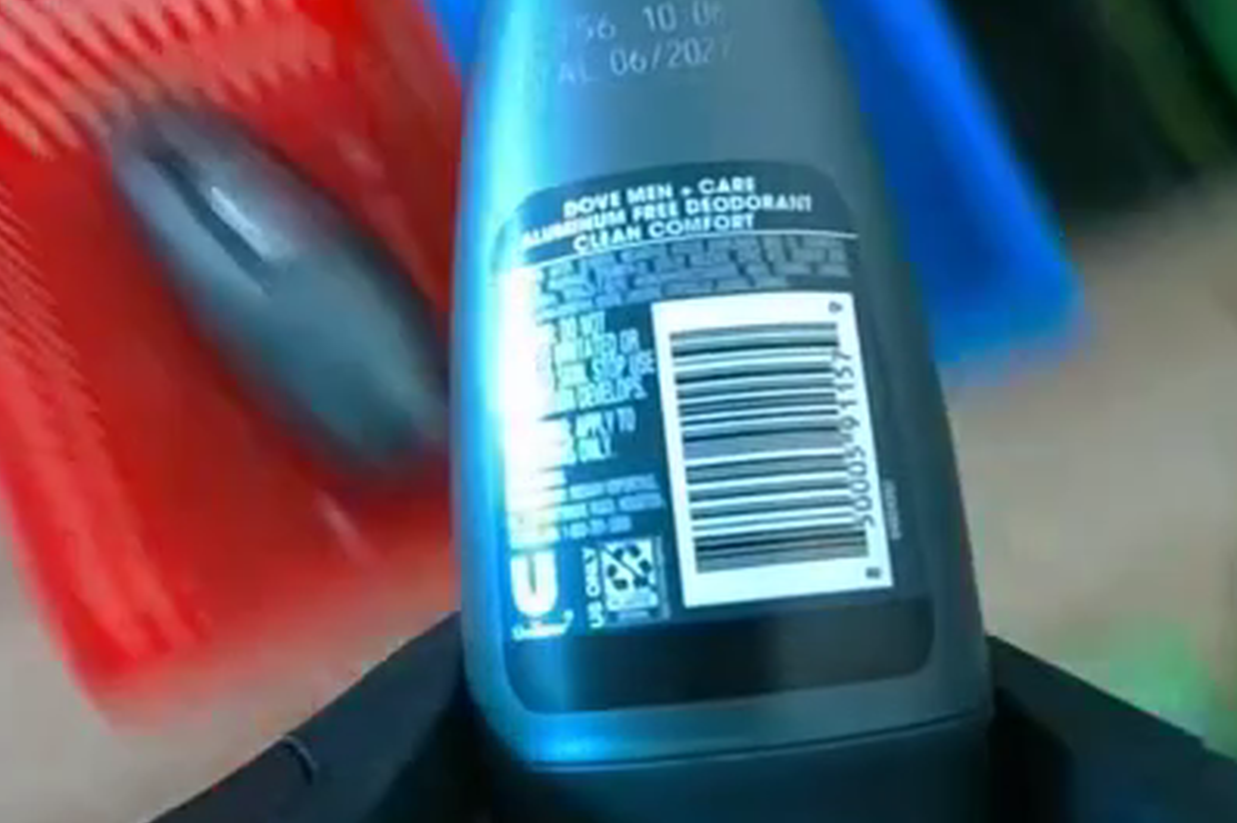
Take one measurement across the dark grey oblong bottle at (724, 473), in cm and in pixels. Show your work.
Physical span ≈ 4.3 cm
Edge pixels: (455, 491), (953, 459)
Span in pixels = √((953 − 455)² + (491 − 459)²) = 499 px
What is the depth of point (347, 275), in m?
0.21
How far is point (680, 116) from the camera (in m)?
0.09
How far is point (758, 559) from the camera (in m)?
0.08
